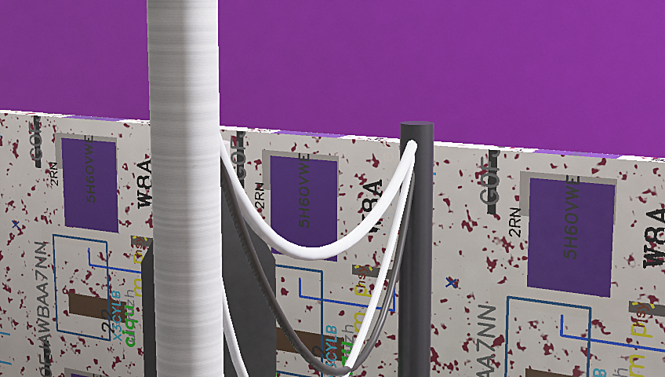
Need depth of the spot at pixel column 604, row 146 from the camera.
151.9 inches

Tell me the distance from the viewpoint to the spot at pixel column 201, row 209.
17.5 inches

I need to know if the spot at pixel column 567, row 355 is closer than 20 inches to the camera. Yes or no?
No

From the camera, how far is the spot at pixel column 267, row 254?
30.3 inches

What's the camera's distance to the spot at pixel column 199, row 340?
17.8 inches

